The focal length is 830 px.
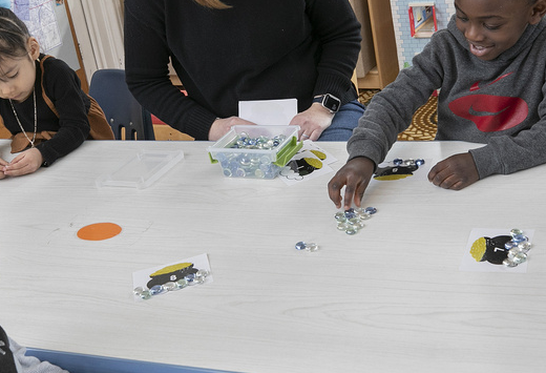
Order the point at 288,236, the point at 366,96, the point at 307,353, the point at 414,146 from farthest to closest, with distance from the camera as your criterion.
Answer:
the point at 366,96 > the point at 414,146 > the point at 288,236 > the point at 307,353

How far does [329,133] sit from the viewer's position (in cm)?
199

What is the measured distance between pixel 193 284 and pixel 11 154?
95cm

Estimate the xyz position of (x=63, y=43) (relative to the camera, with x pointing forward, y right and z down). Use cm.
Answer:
(416, -104, -71)

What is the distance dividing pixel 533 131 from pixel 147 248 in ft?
2.32

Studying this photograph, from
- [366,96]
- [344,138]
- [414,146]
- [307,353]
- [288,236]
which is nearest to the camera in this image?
[307,353]

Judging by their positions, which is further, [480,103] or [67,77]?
[67,77]

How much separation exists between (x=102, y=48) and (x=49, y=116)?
2240 mm

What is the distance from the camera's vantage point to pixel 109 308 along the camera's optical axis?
1270 millimetres

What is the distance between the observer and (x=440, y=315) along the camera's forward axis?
109 cm

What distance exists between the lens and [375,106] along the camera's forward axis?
1628mm

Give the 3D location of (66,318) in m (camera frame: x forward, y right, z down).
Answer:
(1.27, -0.31, 0.20)

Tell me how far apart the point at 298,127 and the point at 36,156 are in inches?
23.0

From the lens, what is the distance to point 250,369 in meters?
1.06

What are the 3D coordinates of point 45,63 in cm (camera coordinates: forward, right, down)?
(215, -58, -32)

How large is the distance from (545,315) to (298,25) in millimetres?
1220

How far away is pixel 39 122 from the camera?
2147mm

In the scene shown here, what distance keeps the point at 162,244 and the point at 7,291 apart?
26 centimetres

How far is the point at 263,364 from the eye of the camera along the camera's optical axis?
107 centimetres

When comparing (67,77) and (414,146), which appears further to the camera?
(67,77)

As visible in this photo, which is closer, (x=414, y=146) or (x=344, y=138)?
(x=414, y=146)

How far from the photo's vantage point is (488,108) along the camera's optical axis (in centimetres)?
167

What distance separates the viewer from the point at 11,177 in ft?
6.10
